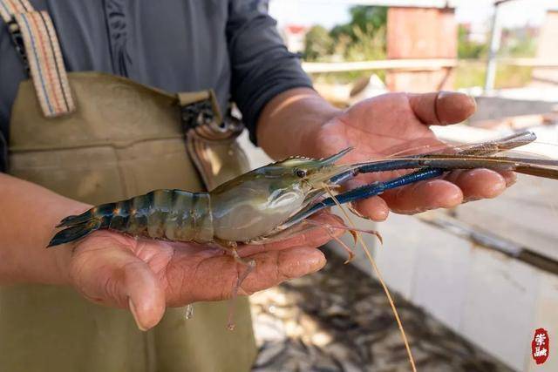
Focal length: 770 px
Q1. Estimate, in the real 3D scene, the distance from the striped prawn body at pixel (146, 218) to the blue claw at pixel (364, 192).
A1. Approximately 6 inches

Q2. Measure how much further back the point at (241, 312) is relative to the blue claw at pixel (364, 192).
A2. Approximately 5 inches

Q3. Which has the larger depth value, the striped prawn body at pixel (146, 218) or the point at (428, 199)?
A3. The striped prawn body at pixel (146, 218)

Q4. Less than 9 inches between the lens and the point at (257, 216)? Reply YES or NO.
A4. NO

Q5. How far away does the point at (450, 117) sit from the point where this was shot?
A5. Approximately 21 inches

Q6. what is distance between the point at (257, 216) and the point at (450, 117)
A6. Approximately 6 inches

